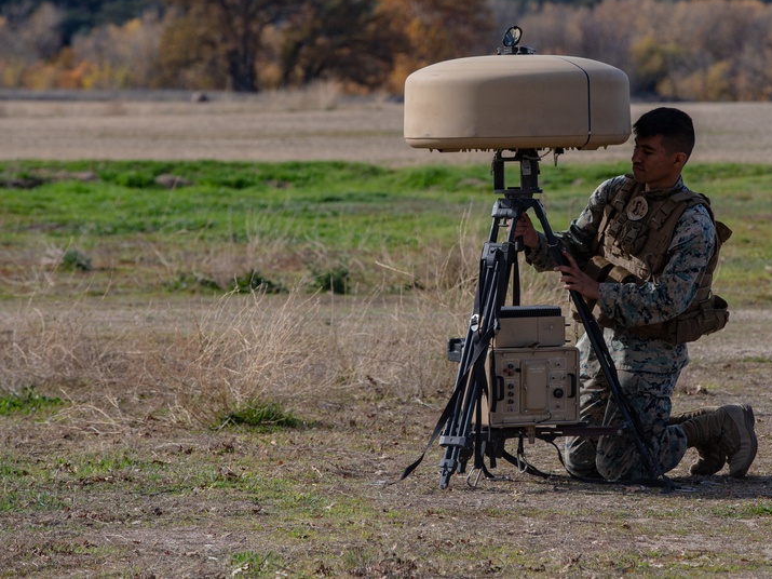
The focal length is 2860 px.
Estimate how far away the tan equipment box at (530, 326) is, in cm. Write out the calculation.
Endpoints: (499, 326), (566, 324)
True size ≈ 27.4 cm
Size in pixels = √((566 - 499)² + (326 - 324)²) = 67 px
Distance = focal length × true size / size in pixels = 2860 × 27.4 / 67 = 1169.6 cm
